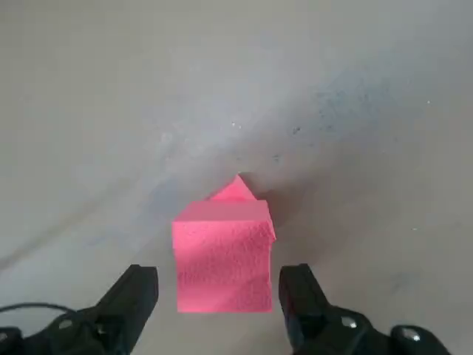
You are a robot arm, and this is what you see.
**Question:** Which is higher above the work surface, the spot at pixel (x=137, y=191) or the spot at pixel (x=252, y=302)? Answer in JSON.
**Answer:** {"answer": "spot at pixel (x=252, y=302)"}

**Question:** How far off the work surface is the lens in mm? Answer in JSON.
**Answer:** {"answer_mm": 288}

